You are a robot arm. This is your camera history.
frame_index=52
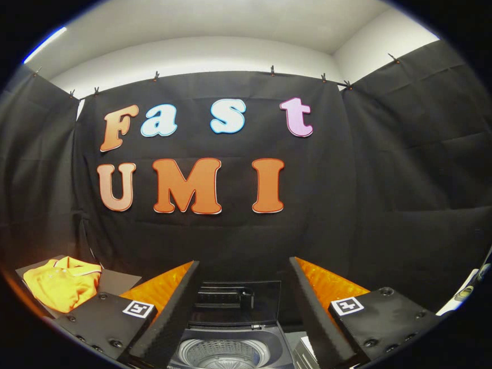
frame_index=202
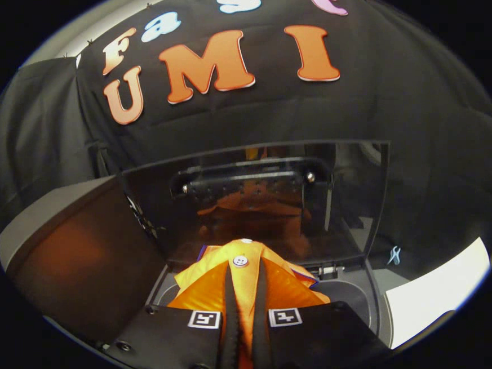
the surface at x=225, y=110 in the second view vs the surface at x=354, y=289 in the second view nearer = the surface at x=354, y=289 in the second view
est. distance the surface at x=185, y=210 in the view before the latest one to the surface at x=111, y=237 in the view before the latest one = 63 cm
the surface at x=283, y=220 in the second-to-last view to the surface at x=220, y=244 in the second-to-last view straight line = 38 cm
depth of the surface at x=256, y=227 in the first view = 96 cm
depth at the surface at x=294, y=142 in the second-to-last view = 101 cm
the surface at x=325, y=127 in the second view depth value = 64 cm
